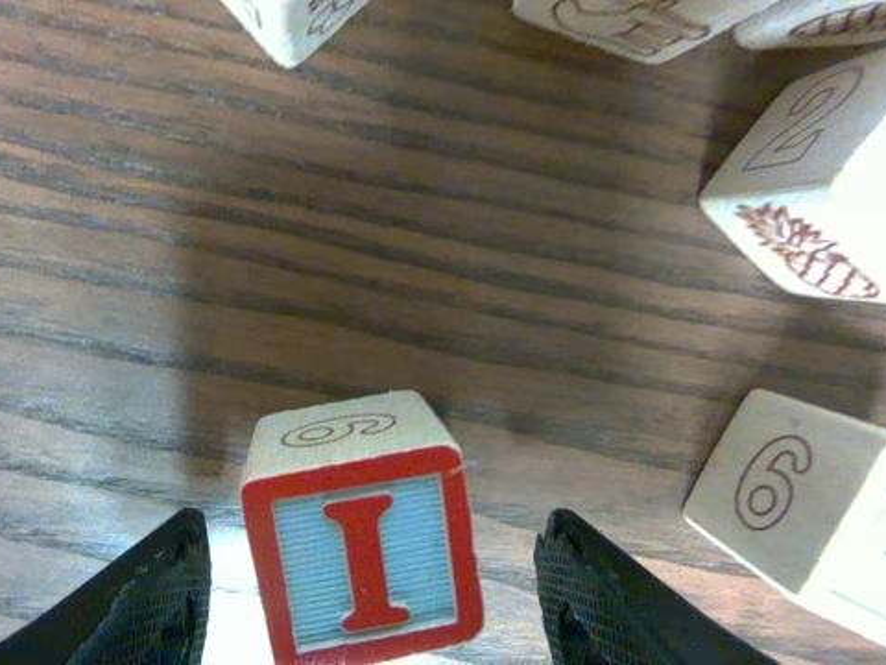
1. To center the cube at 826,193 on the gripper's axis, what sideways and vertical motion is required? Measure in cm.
The gripper should go 6.5 centimetres to the right and 5.3 centimetres up.
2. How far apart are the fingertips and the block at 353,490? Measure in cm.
It measures 2.2 centimetres.
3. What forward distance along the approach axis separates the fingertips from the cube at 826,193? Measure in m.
0.013 metres ahead.
